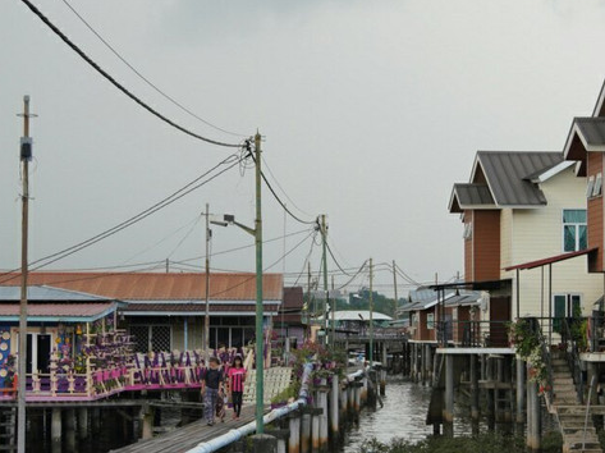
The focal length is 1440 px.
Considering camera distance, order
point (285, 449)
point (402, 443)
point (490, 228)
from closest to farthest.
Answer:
point (285, 449)
point (402, 443)
point (490, 228)

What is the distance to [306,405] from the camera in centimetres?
4500

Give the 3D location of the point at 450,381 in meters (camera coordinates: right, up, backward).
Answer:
(6.06, -6.35, -58.67)

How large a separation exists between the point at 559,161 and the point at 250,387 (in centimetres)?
1486

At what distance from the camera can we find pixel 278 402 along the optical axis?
44.1 metres

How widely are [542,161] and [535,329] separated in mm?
15396

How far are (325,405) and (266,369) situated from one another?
40.0 ft

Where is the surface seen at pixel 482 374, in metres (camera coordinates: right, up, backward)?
(8.03, -6.58, -63.92)

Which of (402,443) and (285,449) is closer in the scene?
(285,449)

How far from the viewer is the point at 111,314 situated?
6570 centimetres

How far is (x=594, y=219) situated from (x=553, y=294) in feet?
35.3

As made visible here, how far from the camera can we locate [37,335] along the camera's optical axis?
56751 millimetres

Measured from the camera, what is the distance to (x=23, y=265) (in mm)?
27634

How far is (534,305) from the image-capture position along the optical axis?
52523 mm

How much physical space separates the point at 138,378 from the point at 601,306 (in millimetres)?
19866

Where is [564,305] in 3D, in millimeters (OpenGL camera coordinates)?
(9295, -2788, -50982)

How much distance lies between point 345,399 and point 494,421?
12.8 meters

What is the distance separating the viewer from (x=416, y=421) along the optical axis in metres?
66.4

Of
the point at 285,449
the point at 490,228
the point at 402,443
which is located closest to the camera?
the point at 285,449

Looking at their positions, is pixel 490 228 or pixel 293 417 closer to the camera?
pixel 293 417

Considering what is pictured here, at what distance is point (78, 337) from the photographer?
5769cm

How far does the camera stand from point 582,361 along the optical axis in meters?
42.4
